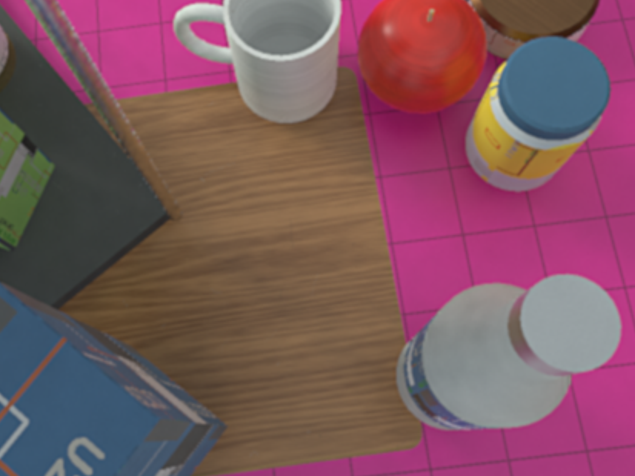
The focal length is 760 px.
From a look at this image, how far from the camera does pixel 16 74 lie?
0.500 m

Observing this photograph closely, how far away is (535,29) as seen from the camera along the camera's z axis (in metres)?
0.486

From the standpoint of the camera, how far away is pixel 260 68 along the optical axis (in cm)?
43.5

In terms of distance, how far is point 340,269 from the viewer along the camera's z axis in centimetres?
48.3

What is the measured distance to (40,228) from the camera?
1.555 feet

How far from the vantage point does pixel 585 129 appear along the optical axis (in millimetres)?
409

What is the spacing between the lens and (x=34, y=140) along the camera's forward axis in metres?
0.489

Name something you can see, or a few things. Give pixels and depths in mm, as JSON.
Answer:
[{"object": "jar", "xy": [537, 112], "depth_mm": 404}, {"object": "bottle", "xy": [506, 352], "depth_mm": 269}]

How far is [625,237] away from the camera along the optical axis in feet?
1.607
